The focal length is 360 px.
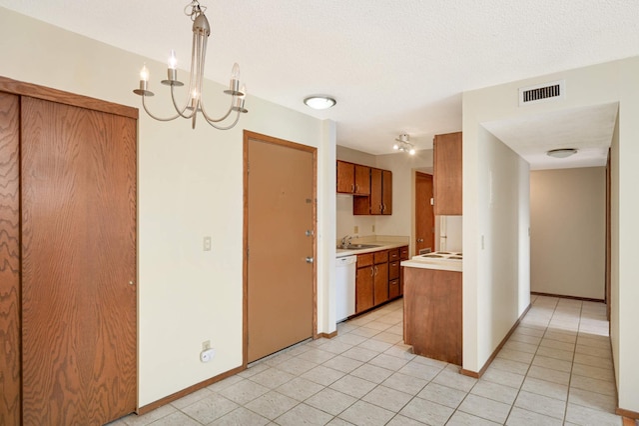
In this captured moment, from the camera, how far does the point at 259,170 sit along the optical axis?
3.37 metres

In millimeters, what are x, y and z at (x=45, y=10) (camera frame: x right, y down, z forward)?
(-1483, -1094, 1962)

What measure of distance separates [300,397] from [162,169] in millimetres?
1983

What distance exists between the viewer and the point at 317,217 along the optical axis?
404 cm

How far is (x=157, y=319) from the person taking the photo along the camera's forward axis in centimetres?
259

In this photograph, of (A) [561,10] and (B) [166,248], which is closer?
(A) [561,10]

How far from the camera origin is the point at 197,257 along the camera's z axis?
2.85 meters

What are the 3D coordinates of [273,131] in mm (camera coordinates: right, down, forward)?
(-450, -788, 3512)

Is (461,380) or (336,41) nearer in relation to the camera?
(336,41)

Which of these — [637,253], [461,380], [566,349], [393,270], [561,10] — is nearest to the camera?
[561,10]

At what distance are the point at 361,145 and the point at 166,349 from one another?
3998 mm

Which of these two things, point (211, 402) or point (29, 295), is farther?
point (211, 402)

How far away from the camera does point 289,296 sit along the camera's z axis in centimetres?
370

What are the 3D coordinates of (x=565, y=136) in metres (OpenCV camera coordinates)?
(2.38, -0.74, 3.51)

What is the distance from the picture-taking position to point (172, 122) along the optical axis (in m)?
2.68

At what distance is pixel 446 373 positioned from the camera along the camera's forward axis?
10.5 feet

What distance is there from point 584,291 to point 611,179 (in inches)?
133

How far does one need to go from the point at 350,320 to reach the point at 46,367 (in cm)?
340

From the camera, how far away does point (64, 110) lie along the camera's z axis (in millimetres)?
2188

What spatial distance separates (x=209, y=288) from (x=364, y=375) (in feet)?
5.01

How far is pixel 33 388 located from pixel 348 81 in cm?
293

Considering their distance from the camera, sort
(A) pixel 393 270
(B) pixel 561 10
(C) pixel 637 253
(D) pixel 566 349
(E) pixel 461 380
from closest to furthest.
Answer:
(B) pixel 561 10, (C) pixel 637 253, (E) pixel 461 380, (D) pixel 566 349, (A) pixel 393 270

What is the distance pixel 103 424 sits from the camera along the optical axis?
237 cm
